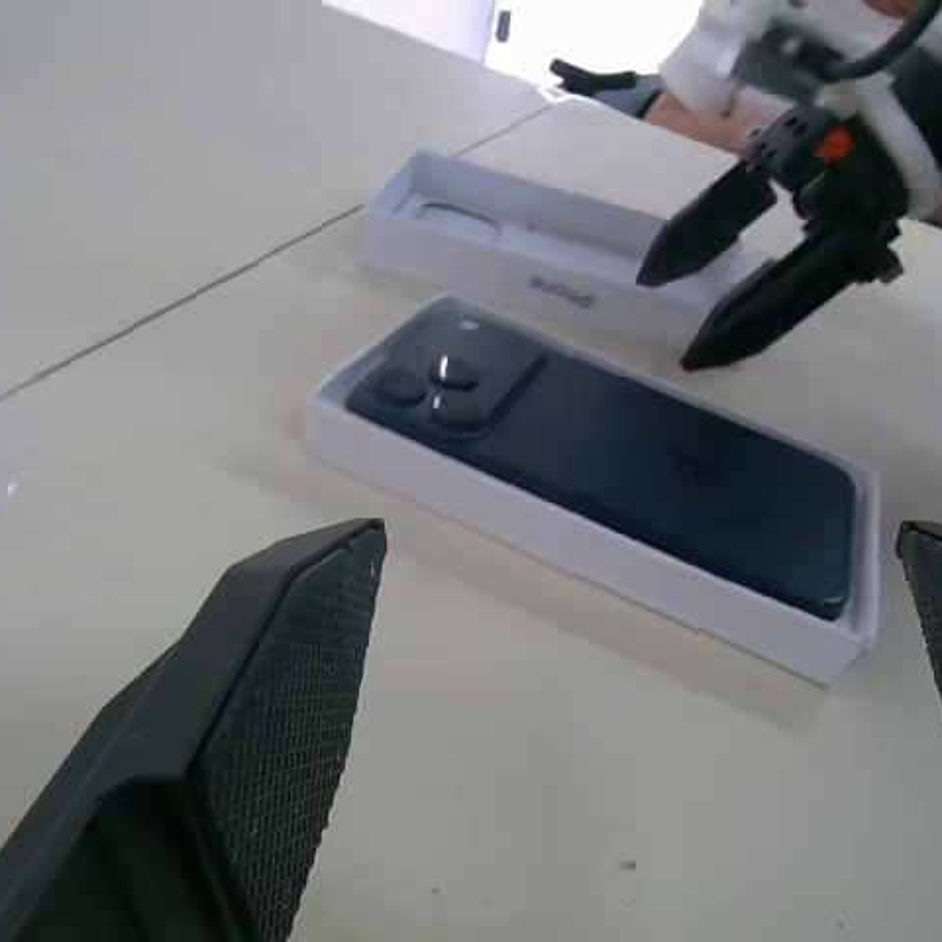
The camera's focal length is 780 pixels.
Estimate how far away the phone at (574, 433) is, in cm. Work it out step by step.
Real span ~ 15.8 cm
Endpoints: (378, 349), (852, 552)
Apparent span = sqrt((852 - 378)**2 + (552 - 349)**2) = 516 px
Distance from the camera = focal length * real span / apparent span = 780 * 15.8 / 516 = 23.9 cm
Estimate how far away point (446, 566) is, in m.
0.218
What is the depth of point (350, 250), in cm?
34.6
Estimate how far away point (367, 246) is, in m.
0.332
